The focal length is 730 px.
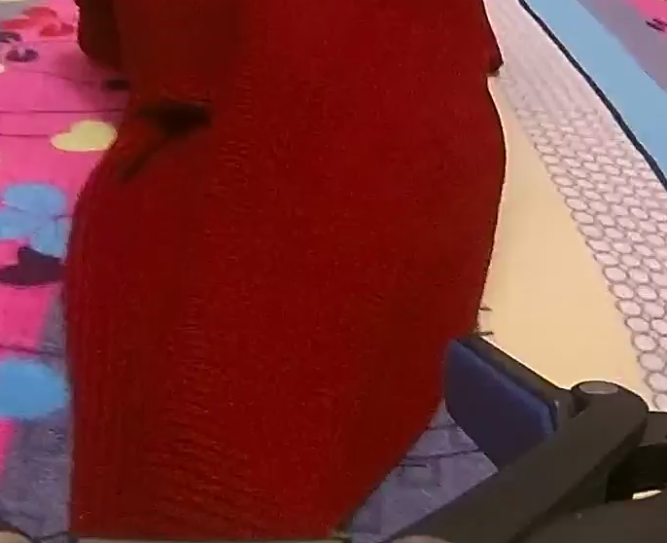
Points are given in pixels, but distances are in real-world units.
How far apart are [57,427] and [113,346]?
0.142 feet

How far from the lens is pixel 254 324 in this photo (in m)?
0.282

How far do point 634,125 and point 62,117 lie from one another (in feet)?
1.551

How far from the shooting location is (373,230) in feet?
1.138

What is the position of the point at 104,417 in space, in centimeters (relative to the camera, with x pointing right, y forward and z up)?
(-8.8, 27.2, -6.0)

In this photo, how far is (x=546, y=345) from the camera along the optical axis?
1.197ft

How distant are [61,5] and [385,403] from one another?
486 millimetres

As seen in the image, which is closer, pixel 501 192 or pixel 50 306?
pixel 50 306

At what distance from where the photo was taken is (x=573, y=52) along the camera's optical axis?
27.81 inches

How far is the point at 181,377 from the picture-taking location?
10.19 inches

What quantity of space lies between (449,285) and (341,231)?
67 millimetres

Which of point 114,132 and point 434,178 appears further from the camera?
point 114,132

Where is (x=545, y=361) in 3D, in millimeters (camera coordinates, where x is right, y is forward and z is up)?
(108, 356, -47)

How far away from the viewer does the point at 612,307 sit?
0.396 m

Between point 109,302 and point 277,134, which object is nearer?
point 109,302

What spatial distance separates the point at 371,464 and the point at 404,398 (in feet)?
0.120

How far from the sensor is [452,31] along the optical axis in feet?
1.694

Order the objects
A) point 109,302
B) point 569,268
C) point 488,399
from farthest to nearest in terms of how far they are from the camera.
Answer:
point 569,268, point 109,302, point 488,399

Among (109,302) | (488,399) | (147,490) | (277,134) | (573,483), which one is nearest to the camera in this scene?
(573,483)

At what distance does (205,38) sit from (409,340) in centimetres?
23.2

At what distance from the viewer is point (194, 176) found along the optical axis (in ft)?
1.268

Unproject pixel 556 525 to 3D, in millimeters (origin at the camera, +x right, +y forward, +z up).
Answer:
(24, 70, -27)

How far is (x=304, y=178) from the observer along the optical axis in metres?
0.349
